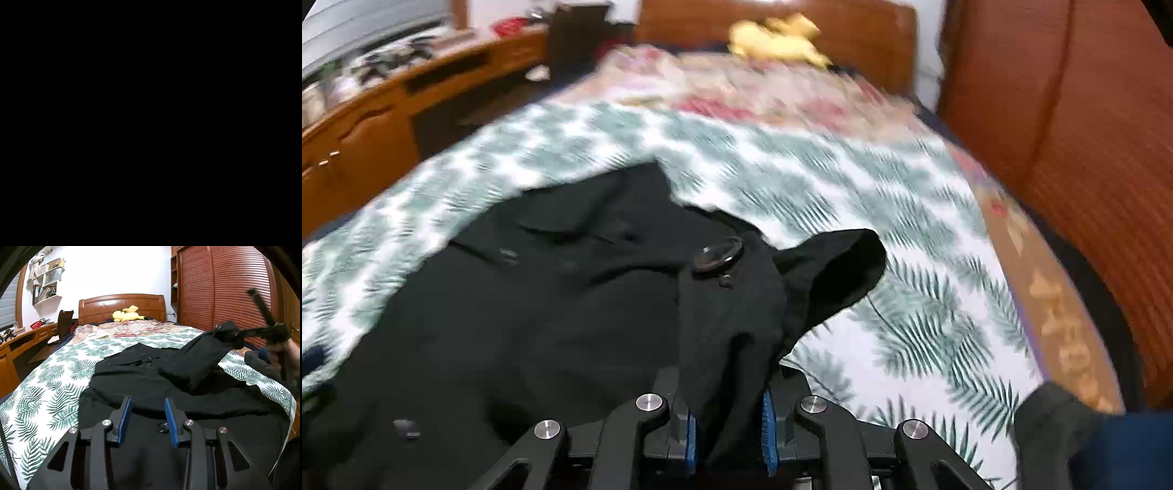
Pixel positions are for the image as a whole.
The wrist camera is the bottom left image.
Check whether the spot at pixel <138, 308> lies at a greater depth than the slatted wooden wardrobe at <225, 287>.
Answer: yes
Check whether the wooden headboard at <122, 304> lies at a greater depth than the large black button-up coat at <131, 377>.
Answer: yes
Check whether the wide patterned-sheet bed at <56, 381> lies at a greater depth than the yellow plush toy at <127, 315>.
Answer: no
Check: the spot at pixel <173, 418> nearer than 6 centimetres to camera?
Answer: no
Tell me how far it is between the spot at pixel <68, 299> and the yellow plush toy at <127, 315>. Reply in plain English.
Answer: A straight line from the spot at pixel <68, 299> to the yellow plush toy at <127, 315> would be 116.0 centimetres long.
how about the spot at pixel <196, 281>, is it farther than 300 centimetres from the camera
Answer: no
